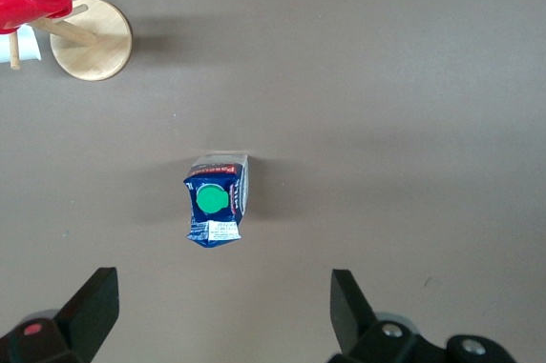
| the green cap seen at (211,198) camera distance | 42 cm |
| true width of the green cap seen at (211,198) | 4 cm |
